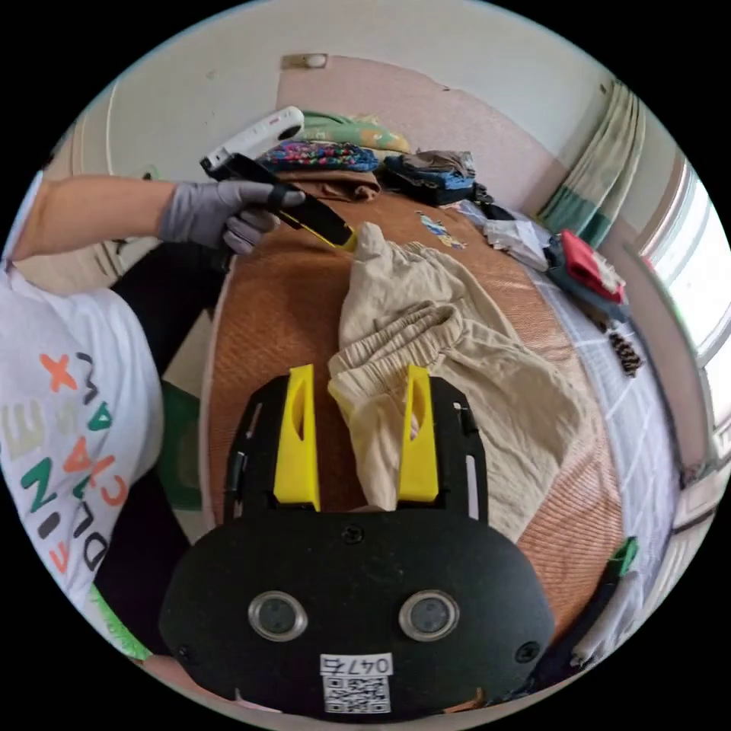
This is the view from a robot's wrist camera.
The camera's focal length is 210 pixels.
<question>is the surface at (323,375) closer than 500 millimeters to the camera
Answer yes or no.</question>
<answer>yes</answer>
<question>Which would the camera see as farther away: the surface at (252,373) or the surface at (389,192)?</question>
<answer>the surface at (389,192)</answer>
<question>what is distance between the surface at (252,373) and the surface at (461,374)
In mm, please.</question>
<answer>253 millimeters</answer>
<question>What's the distance between the surface at (323,375) and the surface at (218,384) in mm?</question>
<answer>127 millimeters</answer>
<question>I'm wondering how far the surface at (557,376) is from the surface at (389,192). In mm, please.</question>
<answer>809 millimeters</answer>
<question>Quick one: depth of the surface at (557,376) in mm?</question>
<answer>229 millimeters</answer>
<question>Along the viewing direction, how far away is the surface at (218,384) in mm?</question>
<answer>220 millimeters</answer>
<question>Is the surface at (461,374) less than 370 millimeters from the camera? Answer yes or no.</question>
<answer>yes</answer>
